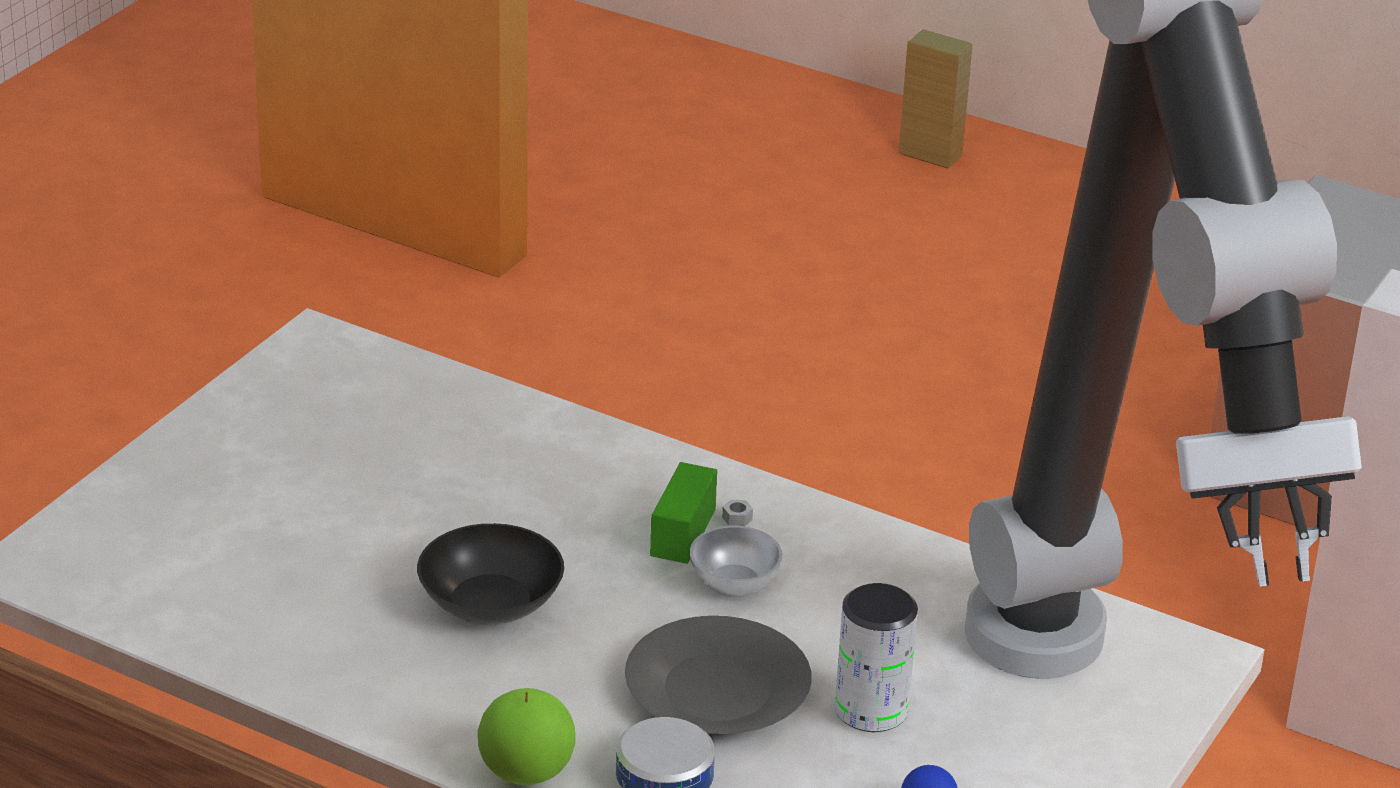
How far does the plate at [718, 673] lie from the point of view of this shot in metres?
2.80
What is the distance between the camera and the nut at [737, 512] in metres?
2.99
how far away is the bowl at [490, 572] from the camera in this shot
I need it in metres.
2.91
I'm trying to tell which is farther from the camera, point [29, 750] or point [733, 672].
point [733, 672]
